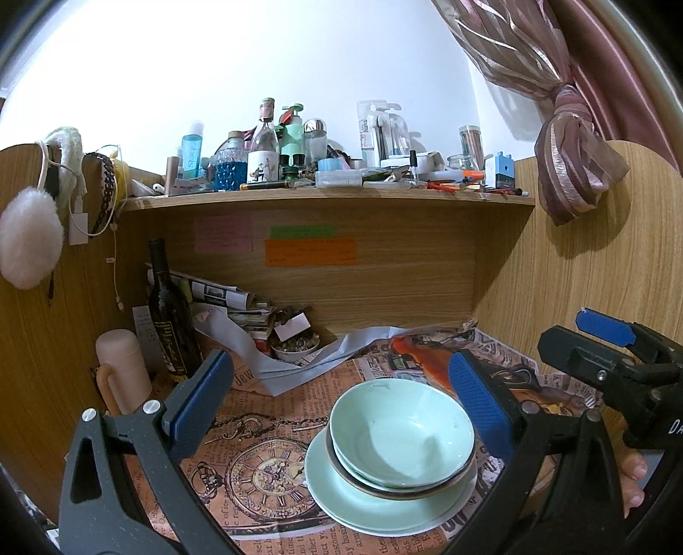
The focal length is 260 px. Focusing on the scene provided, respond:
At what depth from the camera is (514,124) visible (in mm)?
443

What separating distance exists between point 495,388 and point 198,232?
0.627 meters

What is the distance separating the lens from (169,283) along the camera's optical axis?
359mm

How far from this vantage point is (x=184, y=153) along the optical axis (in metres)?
0.397

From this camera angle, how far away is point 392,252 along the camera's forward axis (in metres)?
0.603

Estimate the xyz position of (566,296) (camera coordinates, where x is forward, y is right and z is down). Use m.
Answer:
(0.323, 0.384, 0.038)

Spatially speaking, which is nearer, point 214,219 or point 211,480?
point 211,480

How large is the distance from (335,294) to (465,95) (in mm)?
666

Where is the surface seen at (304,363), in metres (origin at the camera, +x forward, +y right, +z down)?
(0.502, -0.074, 0.178)

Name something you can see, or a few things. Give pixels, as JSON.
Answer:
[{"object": "mug", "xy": [122, 366]}]

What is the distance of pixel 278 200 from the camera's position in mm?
373

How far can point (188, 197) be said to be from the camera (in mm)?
330

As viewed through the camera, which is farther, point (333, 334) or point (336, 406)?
point (333, 334)

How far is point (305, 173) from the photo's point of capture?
1.314 feet

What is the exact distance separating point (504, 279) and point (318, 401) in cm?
46.2

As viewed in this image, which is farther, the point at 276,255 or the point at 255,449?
the point at 276,255

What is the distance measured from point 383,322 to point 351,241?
8.43 inches

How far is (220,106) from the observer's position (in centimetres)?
49.6
